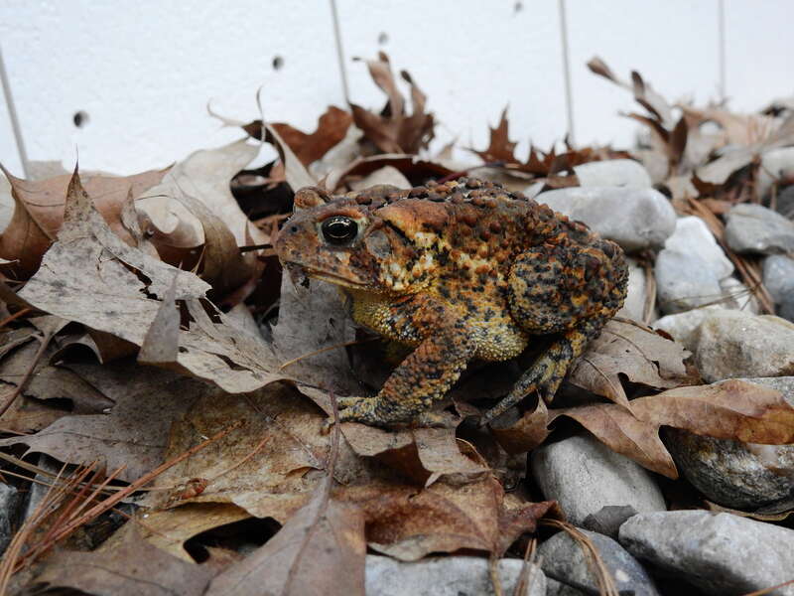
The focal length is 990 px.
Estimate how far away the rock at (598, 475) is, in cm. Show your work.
Edge pixels: (536, 481), (655, 481)
Real span: about 2.7 cm
Span in the image = 655 - 536 = 119 px
Distance from the camera = focal length * real span / span in the image = 990 * 2.7 / 119 = 22.5 cm
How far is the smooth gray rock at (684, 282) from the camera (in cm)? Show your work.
Edge pixels: (655, 280), (723, 280)
Real span: about 2.0 cm
Span in the image = 723 - 655 = 68 px
Distance from the camera = focal length * real span / span in the image = 990 * 2.0 / 68 = 29.1 cm
